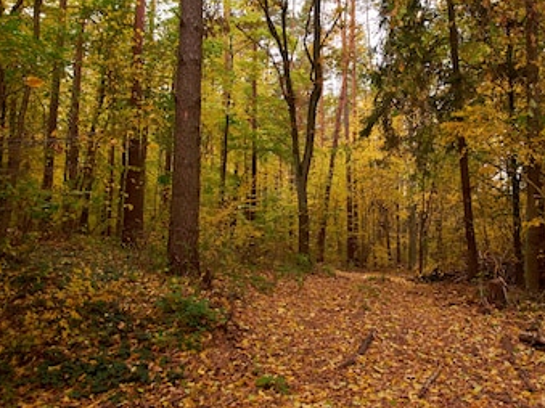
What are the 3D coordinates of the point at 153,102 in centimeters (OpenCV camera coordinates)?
(-288, -260, 1205)

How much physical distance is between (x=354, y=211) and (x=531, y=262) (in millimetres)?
15369

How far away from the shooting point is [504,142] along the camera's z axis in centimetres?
786

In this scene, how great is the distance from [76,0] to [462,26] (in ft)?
41.2

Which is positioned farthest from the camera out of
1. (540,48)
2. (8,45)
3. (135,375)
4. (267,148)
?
(267,148)

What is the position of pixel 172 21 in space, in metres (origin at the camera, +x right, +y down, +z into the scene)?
(-2.86, -5.46, 14.01)

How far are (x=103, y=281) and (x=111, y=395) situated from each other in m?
2.66

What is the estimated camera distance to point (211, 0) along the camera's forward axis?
1496 centimetres

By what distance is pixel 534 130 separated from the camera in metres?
7.93

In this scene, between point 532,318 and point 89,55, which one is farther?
point 89,55

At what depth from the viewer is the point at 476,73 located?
33.8 feet

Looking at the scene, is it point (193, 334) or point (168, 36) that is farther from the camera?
point (168, 36)

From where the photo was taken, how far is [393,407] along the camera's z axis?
444cm

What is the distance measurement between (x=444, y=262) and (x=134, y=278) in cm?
1409

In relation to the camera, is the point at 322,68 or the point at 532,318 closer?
the point at 532,318

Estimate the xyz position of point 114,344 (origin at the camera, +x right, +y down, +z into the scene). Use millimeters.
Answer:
(-1695, 1551, 5635)

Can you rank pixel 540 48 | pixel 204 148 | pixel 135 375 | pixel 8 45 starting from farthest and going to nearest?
1. pixel 204 148
2. pixel 540 48
3. pixel 8 45
4. pixel 135 375

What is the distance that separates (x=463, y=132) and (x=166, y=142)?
403 inches

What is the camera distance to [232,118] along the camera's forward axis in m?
17.7

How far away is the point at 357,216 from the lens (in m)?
25.3

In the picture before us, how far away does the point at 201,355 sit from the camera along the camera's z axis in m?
5.57

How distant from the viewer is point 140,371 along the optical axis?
200 inches

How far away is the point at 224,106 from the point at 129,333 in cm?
1305
